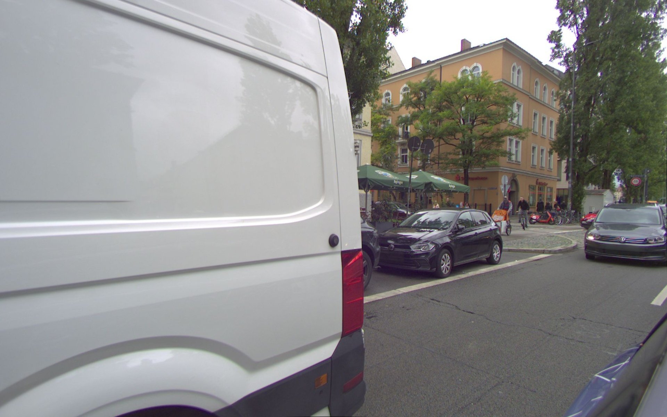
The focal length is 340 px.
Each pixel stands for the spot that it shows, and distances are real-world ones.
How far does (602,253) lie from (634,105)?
2577 cm

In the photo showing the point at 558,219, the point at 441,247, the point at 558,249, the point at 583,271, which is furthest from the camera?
the point at 558,219

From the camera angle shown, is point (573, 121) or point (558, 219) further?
point (573, 121)

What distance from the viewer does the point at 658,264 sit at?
894 cm

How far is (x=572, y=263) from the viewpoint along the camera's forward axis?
8907 millimetres

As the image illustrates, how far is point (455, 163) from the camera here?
31310 millimetres

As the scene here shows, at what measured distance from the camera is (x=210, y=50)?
3.81 ft

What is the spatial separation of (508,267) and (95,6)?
918cm

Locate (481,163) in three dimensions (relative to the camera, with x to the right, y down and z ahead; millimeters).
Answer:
(14858, -3837, 33613)

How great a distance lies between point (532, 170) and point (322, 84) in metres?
43.2

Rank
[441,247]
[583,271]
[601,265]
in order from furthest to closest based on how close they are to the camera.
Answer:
[601,265] > [583,271] > [441,247]

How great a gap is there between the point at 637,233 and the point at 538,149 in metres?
36.1

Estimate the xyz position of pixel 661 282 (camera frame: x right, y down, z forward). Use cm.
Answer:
(666, 150, 691)

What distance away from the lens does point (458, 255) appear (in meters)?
7.56

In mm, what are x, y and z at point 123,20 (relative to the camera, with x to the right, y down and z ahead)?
(-627, -540, 1054)

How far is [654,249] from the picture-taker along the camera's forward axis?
28.6ft

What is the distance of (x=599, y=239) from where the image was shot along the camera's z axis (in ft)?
31.0

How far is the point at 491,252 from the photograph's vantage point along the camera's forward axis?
8.62m

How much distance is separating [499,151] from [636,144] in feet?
47.2

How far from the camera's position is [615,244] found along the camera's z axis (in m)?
9.18

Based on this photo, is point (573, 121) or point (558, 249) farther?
point (573, 121)

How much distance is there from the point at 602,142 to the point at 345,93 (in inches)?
1419
